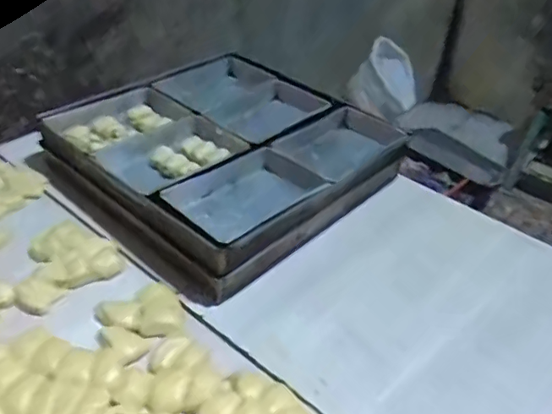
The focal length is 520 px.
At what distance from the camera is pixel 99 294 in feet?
2.23

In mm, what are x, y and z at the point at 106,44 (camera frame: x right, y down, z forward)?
(-487, -469, 1496)

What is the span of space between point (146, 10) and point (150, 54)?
130 mm

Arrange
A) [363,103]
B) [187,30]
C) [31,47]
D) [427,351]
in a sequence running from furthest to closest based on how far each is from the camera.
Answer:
[363,103] > [187,30] > [31,47] > [427,351]

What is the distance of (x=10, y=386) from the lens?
0.56 meters

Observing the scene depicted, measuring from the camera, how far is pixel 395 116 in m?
2.77

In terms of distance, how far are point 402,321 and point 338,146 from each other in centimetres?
40.1

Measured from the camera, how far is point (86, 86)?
1.49m

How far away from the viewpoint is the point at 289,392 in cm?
58.8

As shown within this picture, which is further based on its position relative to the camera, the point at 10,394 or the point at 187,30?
the point at 187,30

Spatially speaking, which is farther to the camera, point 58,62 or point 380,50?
point 380,50

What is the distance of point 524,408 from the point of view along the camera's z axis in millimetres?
618

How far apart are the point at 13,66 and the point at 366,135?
92.0cm

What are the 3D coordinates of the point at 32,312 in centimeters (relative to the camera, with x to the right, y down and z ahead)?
(-30.7, 13.3, 65.6)

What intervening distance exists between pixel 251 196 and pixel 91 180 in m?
0.24

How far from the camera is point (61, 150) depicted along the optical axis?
2.722ft

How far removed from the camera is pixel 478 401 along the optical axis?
0.65m

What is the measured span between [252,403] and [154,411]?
0.10 meters

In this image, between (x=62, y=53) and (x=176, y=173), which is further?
(x=62, y=53)

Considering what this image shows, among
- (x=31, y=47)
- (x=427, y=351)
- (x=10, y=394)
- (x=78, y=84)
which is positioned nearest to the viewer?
(x=10, y=394)

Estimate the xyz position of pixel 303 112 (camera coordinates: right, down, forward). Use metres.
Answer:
(0.059, -0.199, 1.094)

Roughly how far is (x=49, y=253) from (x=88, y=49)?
91.4 cm

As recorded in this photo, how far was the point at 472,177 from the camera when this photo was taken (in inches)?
104.12
